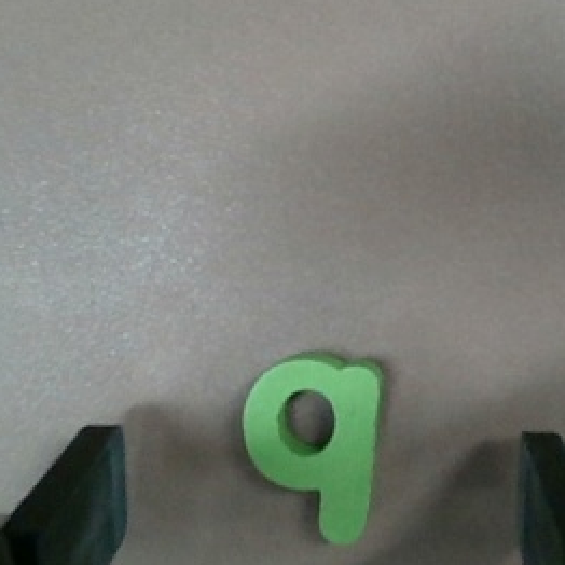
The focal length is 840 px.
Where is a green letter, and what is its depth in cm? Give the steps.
Location: (335, 471)
Edges: (243, 441), (374, 453)
Size in the image = sqrt((374 - 243)^2 + (453 - 441)^2) = 132 px
True size ≈ 2.4 cm
Distance = focal length * true size / size in the image = 840 * 2.4 / 132 = 15.3 cm
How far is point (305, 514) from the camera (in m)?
0.159
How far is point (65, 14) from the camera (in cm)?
16.4
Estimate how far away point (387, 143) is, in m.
0.161
